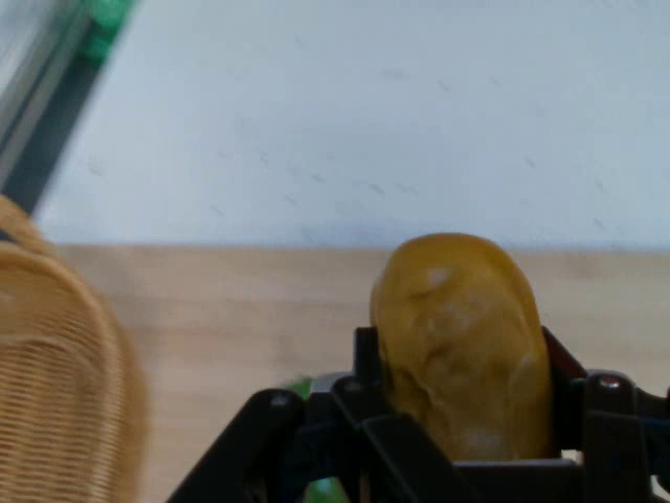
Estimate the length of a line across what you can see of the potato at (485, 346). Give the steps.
Real size ≈ 4.0 cm
Edge pixels: (387, 369), (543, 333)
Size in pixels = sqrt((543 - 387)^2 + (369 - 333)^2) = 160 px
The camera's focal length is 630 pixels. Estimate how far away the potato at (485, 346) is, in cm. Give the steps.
Depth = focal length * real size / size in pixels = 630 * 4.0 / 160 = 15.8 cm
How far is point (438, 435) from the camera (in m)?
0.145
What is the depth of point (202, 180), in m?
0.551
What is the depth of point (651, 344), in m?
0.403
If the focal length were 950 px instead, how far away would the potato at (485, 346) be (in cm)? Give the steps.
Depth = focal length * real size / size in pixels = 950 * 4.0 / 160 = 23.8 cm
